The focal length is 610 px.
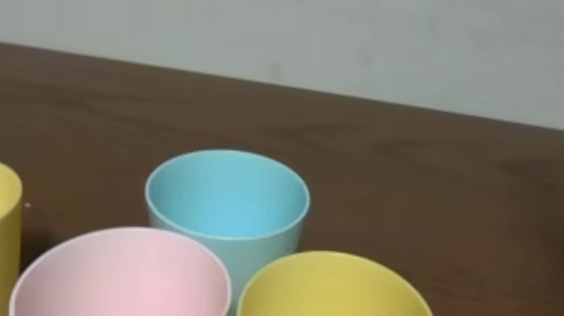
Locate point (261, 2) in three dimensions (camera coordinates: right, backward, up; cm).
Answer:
(-1.7, -57.6, 14.4)

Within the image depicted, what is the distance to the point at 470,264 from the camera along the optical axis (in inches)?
15.52

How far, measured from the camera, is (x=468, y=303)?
0.361m

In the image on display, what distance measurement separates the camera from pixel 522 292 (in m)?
0.373

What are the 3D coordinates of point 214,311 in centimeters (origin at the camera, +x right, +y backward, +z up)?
(-2.6, -24.1, -6.1)

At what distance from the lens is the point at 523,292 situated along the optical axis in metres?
0.374

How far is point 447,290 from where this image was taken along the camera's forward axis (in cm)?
37.0

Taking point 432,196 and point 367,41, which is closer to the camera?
point 432,196

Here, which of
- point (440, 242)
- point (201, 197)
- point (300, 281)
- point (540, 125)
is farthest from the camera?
point (540, 125)

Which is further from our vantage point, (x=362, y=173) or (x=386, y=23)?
(x=386, y=23)

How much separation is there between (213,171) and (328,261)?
0.313 feet

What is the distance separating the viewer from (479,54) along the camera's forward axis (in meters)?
0.569

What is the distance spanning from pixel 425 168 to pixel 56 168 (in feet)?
0.935

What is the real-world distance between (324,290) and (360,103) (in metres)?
0.361

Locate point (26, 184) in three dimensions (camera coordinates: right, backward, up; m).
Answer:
(-0.172, -0.431, -0.019)

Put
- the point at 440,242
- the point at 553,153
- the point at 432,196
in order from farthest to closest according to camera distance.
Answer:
1. the point at 553,153
2. the point at 432,196
3. the point at 440,242

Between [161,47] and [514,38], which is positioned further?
[161,47]

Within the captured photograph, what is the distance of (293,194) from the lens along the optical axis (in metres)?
0.304

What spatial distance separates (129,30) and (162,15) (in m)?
0.038

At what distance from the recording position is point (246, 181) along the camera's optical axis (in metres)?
0.327

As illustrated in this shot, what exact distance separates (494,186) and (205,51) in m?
0.304

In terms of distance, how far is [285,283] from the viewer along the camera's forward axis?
250 millimetres
